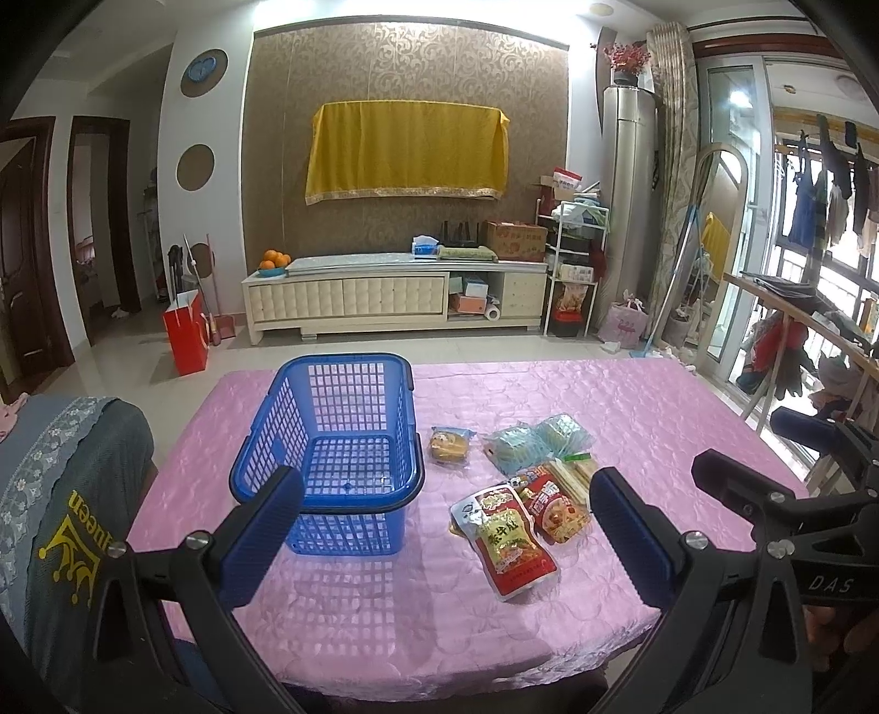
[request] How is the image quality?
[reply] The room is well lit and fairly clear, with wide-angle distortion and dark corners.
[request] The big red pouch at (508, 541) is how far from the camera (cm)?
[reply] 32.3
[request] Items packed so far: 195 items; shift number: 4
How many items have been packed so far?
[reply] 195 items
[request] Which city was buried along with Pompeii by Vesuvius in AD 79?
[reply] Herculaneum
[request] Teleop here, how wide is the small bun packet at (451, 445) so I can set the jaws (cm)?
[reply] 5.6
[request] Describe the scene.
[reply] A blue plastic basket and several packaged foods sit on a surface with a pink quilted cover in a living room. Behind them is a long, low cream cabinet, with a yellow cloth hanging on the patterned wall above it. Dark gripper jaws reach in from both sides, and clothes hang near a bright window on the right.
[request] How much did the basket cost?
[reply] The photo can't show that.
